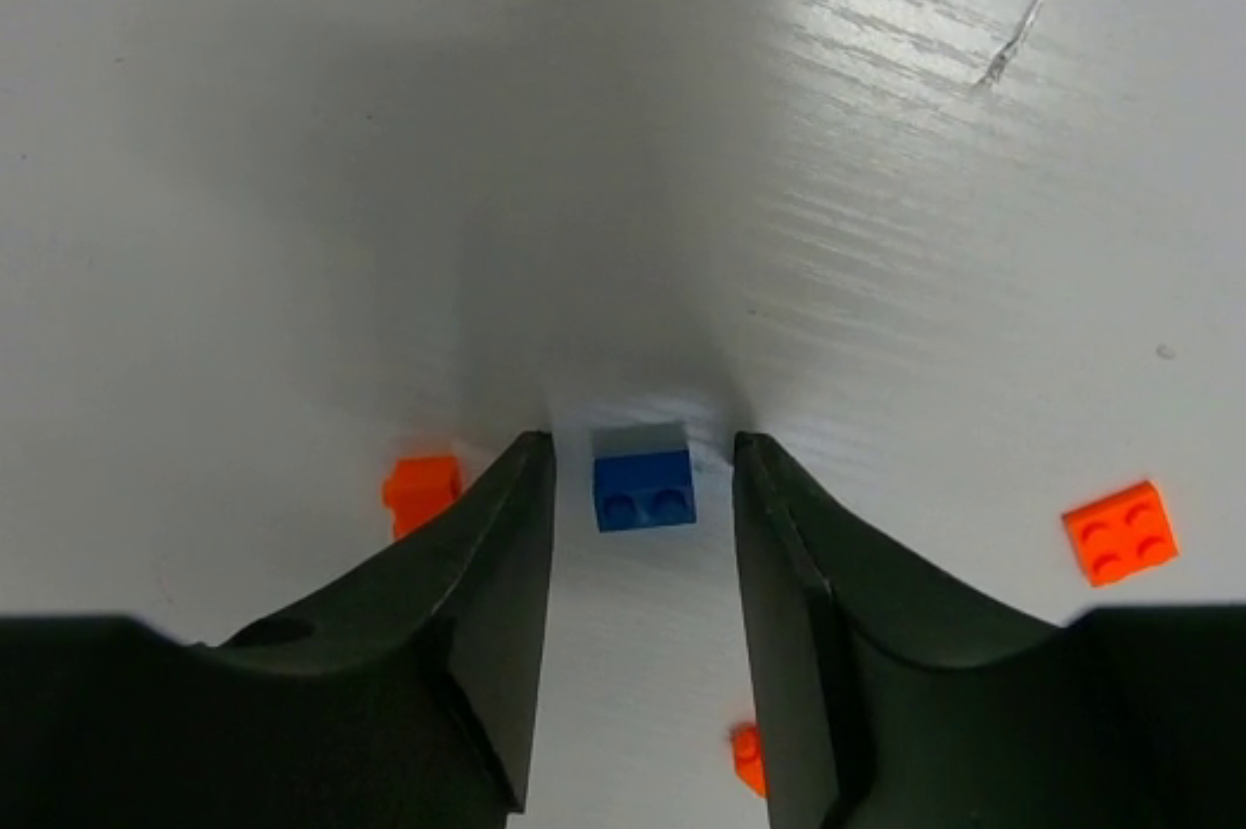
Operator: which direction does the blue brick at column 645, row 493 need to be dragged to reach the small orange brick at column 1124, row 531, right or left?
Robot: right
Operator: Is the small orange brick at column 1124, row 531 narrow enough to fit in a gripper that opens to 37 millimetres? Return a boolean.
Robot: true
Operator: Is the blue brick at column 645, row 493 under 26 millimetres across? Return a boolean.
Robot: true
